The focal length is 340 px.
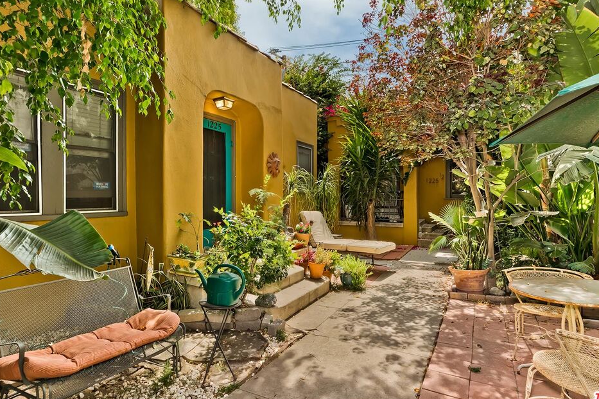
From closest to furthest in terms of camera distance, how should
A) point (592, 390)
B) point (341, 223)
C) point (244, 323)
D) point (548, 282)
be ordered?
1. point (592, 390)
2. point (548, 282)
3. point (244, 323)
4. point (341, 223)

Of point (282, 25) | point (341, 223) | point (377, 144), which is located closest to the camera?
point (282, 25)

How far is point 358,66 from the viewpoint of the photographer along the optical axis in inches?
271

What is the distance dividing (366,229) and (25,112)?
28.8 ft

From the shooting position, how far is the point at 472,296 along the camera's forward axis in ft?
19.0

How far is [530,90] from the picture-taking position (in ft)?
16.8

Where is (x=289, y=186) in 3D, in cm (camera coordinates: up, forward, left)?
(31, 829, 24)

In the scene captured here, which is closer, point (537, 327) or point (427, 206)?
point (537, 327)

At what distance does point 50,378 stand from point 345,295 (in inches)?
180

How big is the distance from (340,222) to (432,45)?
689 centimetres

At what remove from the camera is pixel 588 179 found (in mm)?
5625

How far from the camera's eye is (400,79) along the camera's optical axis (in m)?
6.16

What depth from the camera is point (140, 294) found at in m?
4.61

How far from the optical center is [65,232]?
176cm

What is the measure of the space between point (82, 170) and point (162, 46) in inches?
83.8

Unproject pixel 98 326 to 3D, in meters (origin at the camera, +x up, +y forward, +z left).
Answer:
(-1.32, 3.49, 2.10)

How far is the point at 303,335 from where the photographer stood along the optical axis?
4355 millimetres

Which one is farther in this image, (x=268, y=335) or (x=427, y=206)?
(x=427, y=206)

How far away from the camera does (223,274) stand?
3469 mm

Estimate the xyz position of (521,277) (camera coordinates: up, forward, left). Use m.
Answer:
(-1.02, 4.42, -2.89)

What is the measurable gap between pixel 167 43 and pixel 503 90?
16.8ft

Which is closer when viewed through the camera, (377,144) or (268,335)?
(268,335)

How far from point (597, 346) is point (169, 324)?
3.40 meters
